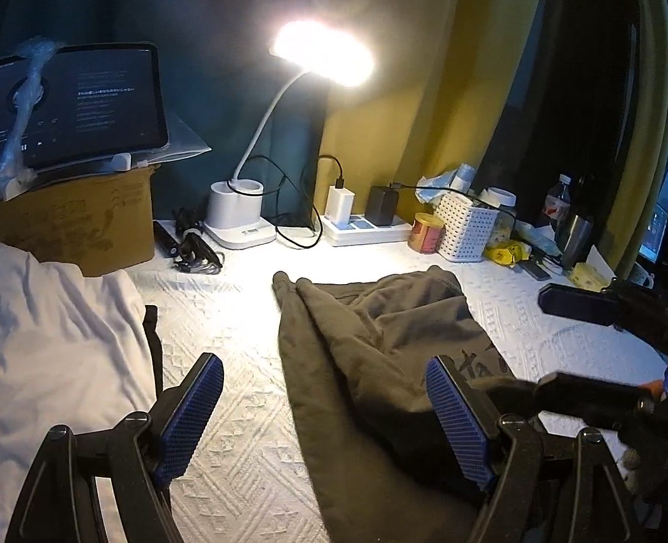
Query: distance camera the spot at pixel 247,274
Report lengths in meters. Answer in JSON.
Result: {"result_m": 0.368}
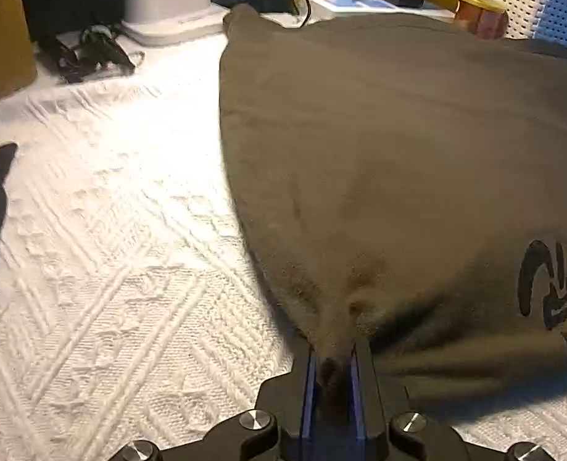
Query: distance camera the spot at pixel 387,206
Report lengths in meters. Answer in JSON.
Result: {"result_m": 0.155}
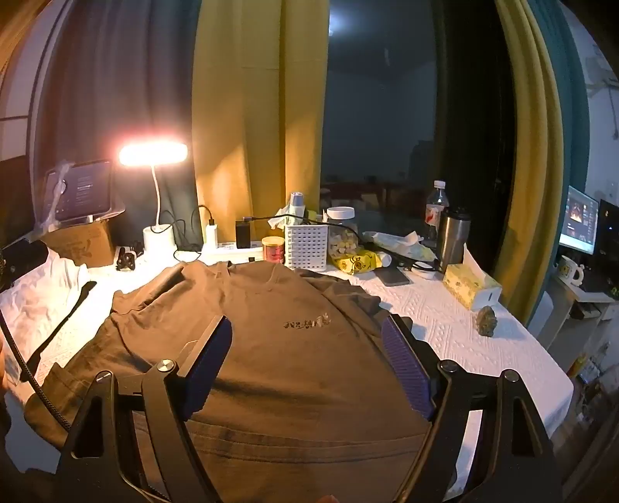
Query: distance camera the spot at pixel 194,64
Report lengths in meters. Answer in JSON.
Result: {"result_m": 0.393}
